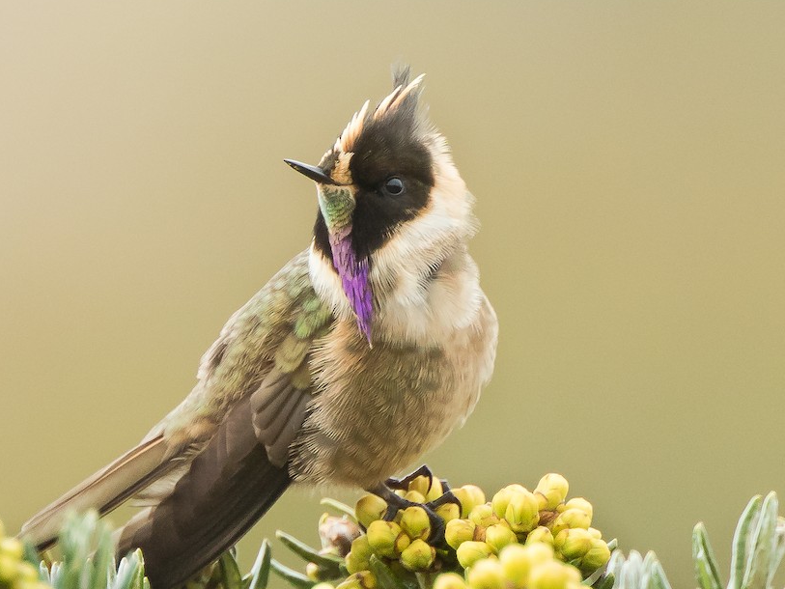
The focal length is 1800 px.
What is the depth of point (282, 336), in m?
0.340
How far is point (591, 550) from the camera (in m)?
0.191
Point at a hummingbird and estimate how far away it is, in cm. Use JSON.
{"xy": [318, 354], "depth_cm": 33.1}
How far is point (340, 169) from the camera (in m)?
0.332
